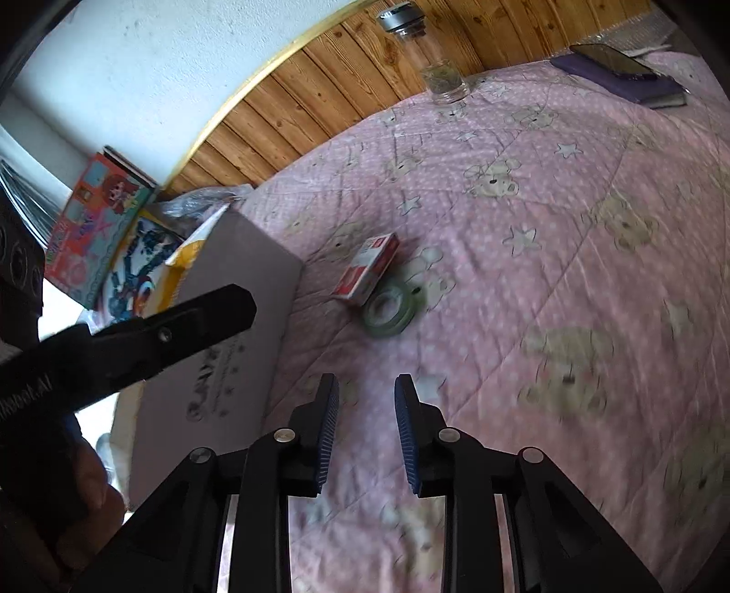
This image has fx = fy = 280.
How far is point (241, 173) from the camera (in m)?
0.65
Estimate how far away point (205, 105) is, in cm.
45.5
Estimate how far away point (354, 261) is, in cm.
24.9
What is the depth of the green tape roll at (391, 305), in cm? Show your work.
True size ~ 4.7 cm
Edges: (372, 335), (406, 284)
Apparent size = sqrt((406 - 372)**2 + (335 - 284)**2) = 61 px
Depth = focal length * true size / apparent size = 280 * 4.7 / 61 = 21.6 cm
